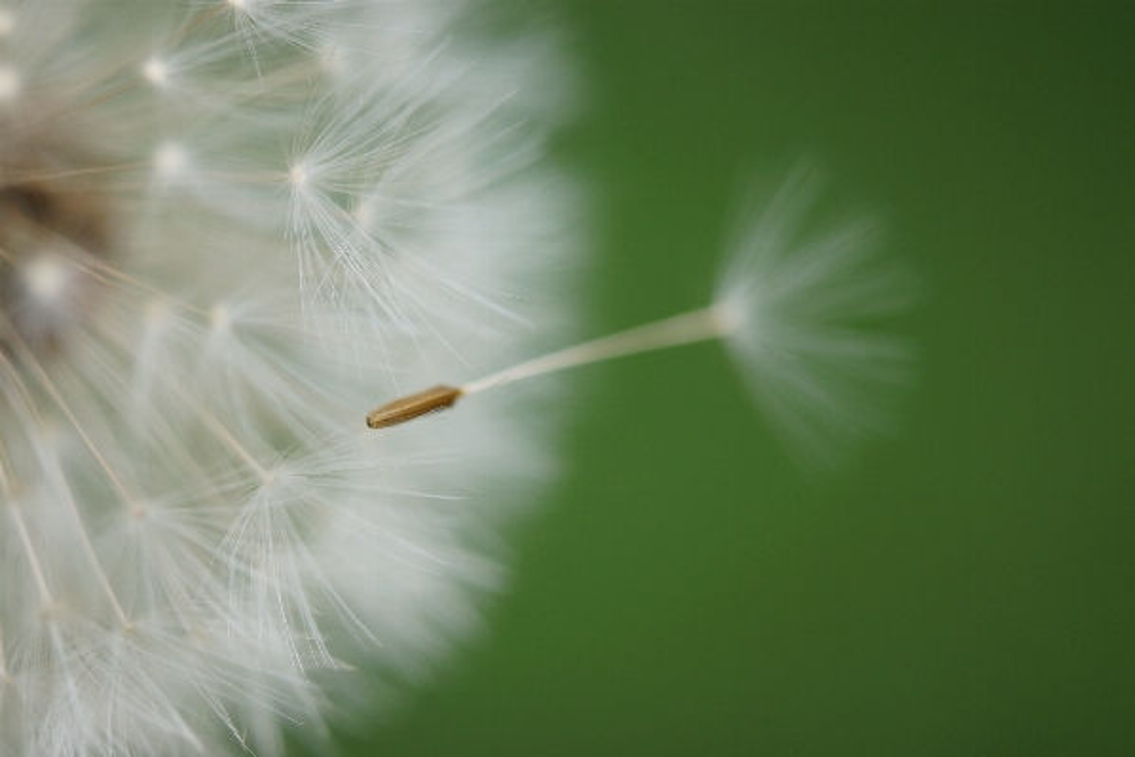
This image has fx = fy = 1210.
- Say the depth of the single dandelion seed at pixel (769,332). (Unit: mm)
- It's about 35 millimetres away.
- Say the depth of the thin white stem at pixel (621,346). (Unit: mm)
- It's about 34 millimetres away.
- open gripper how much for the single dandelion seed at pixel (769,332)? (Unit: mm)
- Probably around 8 millimetres.
